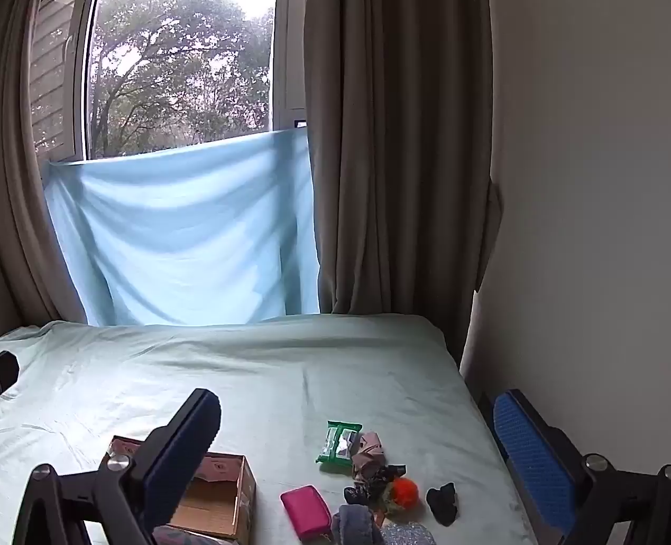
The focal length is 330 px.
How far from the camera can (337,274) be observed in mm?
1003

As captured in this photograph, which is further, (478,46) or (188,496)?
(478,46)

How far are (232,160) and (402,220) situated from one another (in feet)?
2.043

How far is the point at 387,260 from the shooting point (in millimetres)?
1050

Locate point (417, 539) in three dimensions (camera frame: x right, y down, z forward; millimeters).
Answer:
(134, 449, 399)

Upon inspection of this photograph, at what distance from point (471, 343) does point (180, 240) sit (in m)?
1.152

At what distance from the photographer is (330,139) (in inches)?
33.40

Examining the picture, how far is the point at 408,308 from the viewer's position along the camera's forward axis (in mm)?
1127

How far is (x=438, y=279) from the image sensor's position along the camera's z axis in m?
1.085

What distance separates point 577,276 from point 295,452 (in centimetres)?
71.6

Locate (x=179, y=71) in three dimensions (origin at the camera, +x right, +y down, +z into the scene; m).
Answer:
(-0.591, -0.766, 0.949)

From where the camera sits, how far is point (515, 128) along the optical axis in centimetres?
73.9

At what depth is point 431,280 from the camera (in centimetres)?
109.5

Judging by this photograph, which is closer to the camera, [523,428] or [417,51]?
[523,428]

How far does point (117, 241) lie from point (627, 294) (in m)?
1.609

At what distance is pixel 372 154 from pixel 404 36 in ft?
1.282

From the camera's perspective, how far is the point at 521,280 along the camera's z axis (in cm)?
77.7

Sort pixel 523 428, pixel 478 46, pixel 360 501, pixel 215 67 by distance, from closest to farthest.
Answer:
pixel 523 428, pixel 360 501, pixel 478 46, pixel 215 67

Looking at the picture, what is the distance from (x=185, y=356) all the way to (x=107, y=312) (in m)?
0.753

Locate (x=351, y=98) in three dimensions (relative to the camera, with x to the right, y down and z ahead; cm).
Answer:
(3.8, -47.4, 79.1)

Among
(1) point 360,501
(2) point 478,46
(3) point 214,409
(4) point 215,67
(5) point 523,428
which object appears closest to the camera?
(5) point 523,428

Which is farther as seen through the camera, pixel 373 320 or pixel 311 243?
pixel 311 243

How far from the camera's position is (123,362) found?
869 mm
